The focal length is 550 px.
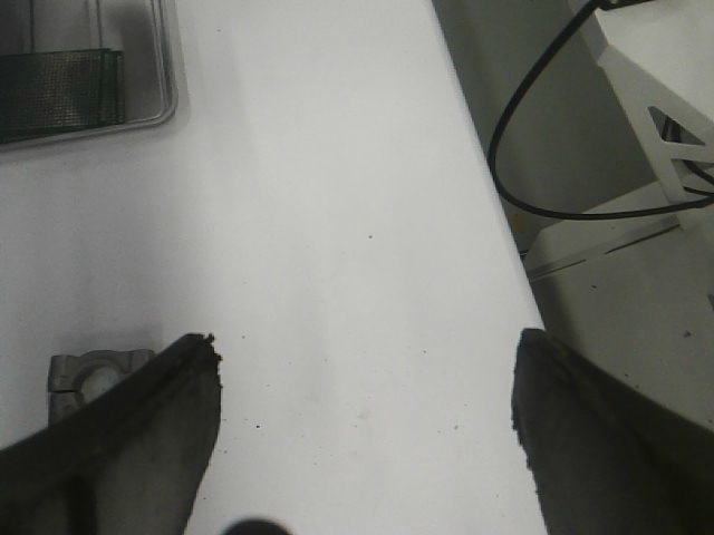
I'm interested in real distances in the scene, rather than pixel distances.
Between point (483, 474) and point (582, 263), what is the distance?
458 mm

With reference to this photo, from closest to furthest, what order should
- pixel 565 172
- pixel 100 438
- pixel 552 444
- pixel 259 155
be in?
pixel 100 438 < pixel 552 444 < pixel 259 155 < pixel 565 172

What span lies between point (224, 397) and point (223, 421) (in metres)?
0.012

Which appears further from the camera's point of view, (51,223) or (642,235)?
(642,235)

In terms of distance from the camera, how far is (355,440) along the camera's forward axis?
11.15 inches

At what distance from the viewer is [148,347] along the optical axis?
11.73 inches

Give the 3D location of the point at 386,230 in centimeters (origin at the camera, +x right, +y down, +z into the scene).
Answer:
(1.7, -0.7, 32.1)

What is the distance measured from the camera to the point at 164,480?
0.090 m

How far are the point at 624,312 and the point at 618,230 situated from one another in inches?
4.96

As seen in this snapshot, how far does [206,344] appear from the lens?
0.357 feet

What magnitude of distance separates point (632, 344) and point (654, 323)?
0.042 metres

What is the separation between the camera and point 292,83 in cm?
35.4

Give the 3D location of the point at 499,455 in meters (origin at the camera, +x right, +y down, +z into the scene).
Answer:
(0.072, 0.109, 0.282)

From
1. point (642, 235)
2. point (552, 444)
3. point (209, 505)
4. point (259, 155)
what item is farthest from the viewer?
point (642, 235)

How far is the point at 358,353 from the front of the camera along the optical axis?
0.977 feet

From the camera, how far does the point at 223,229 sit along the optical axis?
0.321 metres

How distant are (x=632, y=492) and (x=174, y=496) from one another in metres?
0.072

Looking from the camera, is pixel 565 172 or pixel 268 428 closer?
pixel 268 428

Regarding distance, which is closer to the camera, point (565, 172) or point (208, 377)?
point (208, 377)

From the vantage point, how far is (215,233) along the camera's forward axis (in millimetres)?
320

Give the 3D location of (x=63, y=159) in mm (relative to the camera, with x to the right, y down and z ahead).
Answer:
(-178, -50, 334)

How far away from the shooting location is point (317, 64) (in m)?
0.359

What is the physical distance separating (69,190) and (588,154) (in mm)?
1084
